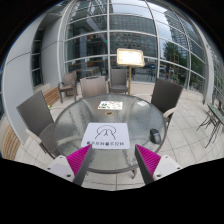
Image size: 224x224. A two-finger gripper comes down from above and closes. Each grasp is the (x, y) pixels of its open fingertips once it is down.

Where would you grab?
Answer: [[149, 138], [161, 136]]

